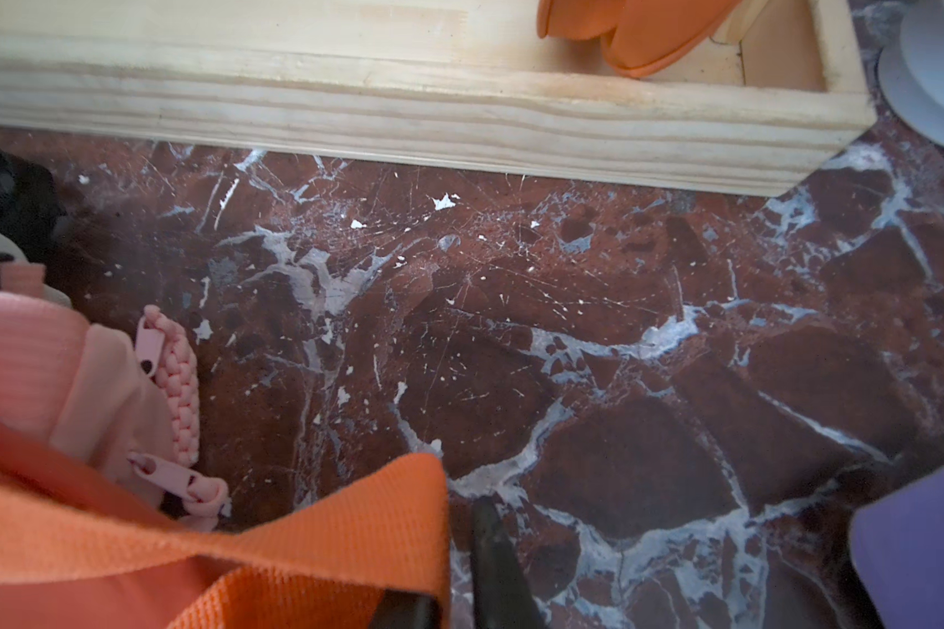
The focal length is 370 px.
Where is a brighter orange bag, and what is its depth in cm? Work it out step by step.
Position in the image: (655, 9)
Edges: (537, 20), (723, 20)
Apparent span = 723 − 537 = 186 px
Actual span ≈ 6.5 cm
Distance = focal length × actual span / apparent span = 370 × 6.5 / 186 = 12.9 cm
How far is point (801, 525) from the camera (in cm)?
16.2
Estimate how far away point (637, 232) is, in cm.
20.3
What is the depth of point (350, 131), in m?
0.201
